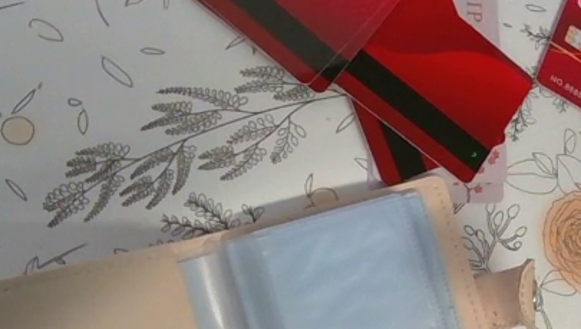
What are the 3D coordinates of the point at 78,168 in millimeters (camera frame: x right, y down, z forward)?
(-66, 2, 213)

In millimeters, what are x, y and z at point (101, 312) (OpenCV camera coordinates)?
(-57, 46, 202)

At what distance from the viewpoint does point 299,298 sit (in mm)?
203

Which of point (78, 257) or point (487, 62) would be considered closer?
point (78, 257)

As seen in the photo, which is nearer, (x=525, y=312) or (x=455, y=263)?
(x=525, y=312)

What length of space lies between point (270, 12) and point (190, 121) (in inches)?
1.90

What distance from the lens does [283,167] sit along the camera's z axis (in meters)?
0.222

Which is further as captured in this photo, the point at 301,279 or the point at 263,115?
the point at 263,115

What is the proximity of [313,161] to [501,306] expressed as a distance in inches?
3.45

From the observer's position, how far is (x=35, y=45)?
219mm

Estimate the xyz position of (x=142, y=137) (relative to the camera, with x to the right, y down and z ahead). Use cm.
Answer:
(-4.7, -0.9, 21.7)

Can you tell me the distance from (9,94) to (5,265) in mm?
53

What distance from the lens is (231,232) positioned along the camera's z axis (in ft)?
0.695

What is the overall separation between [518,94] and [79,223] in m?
0.164

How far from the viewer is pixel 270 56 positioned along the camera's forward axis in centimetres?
22.5

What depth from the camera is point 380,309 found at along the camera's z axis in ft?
0.678

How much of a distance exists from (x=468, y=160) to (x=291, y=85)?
2.79 inches

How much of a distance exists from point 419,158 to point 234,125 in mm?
67

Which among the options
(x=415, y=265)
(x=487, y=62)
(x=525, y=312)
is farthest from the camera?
(x=487, y=62)

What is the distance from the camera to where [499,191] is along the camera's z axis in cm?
23.1

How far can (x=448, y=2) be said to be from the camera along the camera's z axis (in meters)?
0.240

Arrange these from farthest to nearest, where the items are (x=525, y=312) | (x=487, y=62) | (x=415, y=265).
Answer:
(x=487, y=62), (x=415, y=265), (x=525, y=312)

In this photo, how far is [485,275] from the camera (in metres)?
0.223
